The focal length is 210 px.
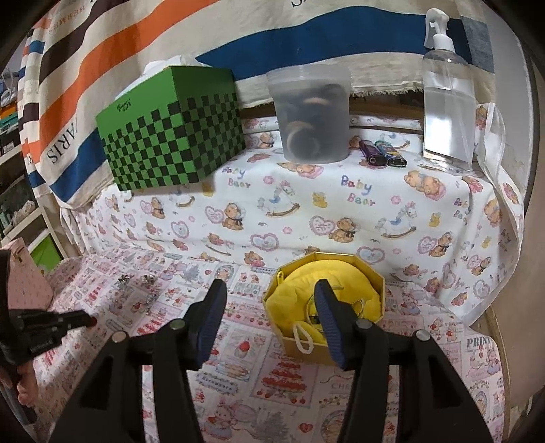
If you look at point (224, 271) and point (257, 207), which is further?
point (224, 271)

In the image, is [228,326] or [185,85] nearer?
[185,85]

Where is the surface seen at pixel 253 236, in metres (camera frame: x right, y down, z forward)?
(-0.022, 0.008, 0.258)

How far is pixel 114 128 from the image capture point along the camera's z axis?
0.630 feet

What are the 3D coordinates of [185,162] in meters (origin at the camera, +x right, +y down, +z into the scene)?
(-0.090, -0.072, 0.199)

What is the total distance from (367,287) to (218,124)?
0.831 feet

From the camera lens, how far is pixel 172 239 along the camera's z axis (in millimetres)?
311

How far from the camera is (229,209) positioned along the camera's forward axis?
0.25m

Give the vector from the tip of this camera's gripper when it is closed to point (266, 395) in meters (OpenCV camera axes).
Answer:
(-0.005, 0.110, 0.013)

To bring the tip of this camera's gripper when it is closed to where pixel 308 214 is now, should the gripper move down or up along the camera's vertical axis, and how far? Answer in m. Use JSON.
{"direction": "up", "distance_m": 0.053}

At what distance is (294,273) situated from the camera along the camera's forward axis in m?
0.23

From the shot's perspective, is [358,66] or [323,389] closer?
[323,389]

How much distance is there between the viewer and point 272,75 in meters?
0.17

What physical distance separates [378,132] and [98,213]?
555 mm

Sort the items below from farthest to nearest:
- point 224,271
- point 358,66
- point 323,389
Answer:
point 224,271 > point 358,66 > point 323,389

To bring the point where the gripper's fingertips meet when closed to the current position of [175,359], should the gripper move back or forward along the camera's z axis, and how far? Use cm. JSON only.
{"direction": "back", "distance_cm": 7.4}

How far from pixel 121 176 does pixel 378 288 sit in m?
0.36

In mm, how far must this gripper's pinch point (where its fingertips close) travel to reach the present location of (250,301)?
127

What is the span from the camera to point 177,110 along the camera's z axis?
0.16m

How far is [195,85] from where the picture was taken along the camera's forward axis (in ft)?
0.57

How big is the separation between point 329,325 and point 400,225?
15.5 centimetres

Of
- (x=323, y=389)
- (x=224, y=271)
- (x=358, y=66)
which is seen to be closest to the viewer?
(x=323, y=389)

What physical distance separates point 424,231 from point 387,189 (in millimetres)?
69

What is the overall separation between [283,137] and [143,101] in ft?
0.54

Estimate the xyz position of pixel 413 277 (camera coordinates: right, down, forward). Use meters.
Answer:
(0.185, 0.061, 0.220)

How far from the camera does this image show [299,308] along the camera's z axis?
19.8 cm

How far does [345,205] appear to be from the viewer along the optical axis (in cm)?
19.7
